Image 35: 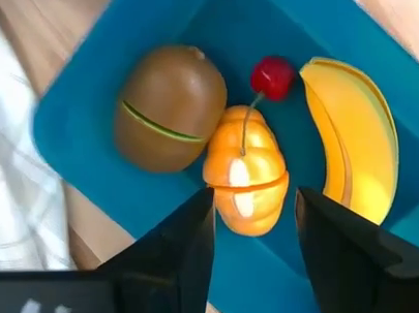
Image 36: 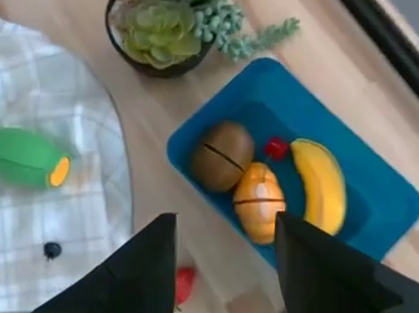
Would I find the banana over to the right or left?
Right.
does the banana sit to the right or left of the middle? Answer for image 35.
Right.
